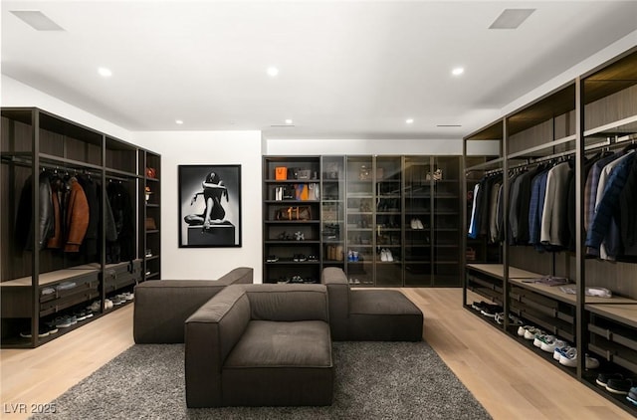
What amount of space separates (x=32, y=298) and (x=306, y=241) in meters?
3.62

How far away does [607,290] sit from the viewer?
2758mm

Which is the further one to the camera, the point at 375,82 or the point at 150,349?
the point at 375,82

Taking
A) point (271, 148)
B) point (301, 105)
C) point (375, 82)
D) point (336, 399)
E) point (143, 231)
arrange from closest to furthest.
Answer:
1. point (336, 399)
2. point (375, 82)
3. point (301, 105)
4. point (143, 231)
5. point (271, 148)

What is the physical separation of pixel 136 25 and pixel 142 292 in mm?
2298

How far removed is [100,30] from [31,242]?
2.16 meters

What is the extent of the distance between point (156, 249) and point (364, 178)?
12.6ft

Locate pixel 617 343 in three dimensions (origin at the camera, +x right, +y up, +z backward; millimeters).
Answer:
(2129, -953, -2283)

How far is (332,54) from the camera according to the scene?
2898 mm

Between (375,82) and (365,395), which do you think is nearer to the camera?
(365,395)

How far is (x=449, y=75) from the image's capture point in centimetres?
335

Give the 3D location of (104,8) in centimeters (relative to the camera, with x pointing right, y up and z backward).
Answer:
(-150, 141, -225)

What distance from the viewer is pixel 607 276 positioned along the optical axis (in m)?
2.90

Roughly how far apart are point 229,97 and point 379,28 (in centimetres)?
215

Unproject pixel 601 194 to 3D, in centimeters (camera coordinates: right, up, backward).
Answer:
(205, 11, -232)

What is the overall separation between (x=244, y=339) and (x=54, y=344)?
2195 mm

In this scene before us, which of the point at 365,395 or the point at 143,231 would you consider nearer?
the point at 365,395

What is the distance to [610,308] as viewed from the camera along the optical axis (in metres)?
2.34

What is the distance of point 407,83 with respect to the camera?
3555mm

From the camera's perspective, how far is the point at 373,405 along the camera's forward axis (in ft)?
6.70

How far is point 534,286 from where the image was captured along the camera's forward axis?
3.05 m

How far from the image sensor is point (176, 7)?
2.24 m

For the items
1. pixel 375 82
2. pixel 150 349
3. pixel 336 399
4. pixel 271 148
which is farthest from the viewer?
pixel 271 148
